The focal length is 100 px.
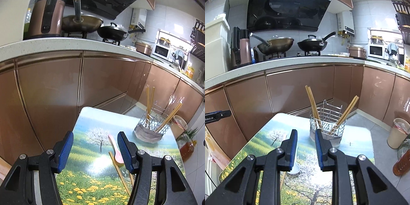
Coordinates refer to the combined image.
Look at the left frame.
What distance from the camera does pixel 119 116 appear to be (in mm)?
530

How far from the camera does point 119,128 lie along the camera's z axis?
0.455m

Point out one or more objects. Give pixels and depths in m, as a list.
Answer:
- pink plastic spoon [116, 150]: 0.338 m
- bench [87, 119]: 0.454 m
- loose wooden chopstick [119, 171]: 0.273 m

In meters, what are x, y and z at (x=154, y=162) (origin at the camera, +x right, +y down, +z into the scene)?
(0.045, 0.049, 0.061)

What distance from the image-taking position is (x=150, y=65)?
1.150 meters

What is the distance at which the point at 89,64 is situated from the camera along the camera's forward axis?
16.18 inches

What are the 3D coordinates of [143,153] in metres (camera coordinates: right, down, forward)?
(0.037, 0.044, 0.071)

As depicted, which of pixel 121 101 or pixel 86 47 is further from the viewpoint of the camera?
pixel 121 101

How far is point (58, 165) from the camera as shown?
5.7 cm

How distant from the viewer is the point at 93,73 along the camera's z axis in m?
0.465

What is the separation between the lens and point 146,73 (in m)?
1.165

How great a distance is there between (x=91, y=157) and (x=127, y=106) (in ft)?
3.188

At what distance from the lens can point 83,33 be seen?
51.1 centimetres

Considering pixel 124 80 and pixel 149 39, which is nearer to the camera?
pixel 124 80

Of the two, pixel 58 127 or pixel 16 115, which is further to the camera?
pixel 58 127

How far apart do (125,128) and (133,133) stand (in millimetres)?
47

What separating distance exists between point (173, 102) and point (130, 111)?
26.85 inches

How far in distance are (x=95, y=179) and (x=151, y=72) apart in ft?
4.531
